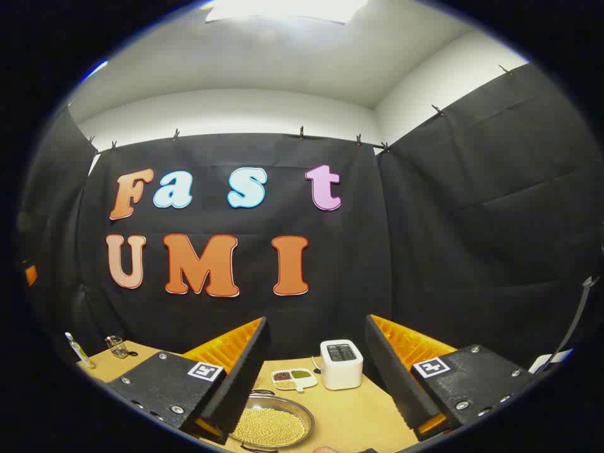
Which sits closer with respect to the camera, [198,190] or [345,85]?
[198,190]

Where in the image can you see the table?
(350, 418)

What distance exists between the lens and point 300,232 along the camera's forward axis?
3.016ft

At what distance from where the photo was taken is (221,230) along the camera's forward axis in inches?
32.14

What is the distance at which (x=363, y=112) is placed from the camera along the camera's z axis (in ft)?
6.614

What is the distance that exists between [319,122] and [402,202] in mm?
1416

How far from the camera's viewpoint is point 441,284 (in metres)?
0.631

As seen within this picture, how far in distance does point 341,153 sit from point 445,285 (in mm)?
953

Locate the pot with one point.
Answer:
[272, 423]

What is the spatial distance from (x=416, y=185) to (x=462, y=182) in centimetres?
28.0

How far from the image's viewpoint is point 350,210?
1.018 metres

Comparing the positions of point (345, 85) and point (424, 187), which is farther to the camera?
point (345, 85)

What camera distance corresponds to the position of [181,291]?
0.698m

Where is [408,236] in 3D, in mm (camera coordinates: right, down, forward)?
(503, 50, 869)

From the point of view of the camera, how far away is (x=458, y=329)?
0.478 metres

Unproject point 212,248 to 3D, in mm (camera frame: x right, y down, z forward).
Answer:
(-371, 103, 780)

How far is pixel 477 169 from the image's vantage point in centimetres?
51.7

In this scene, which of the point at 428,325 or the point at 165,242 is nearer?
the point at 428,325

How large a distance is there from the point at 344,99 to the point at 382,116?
1.689 feet
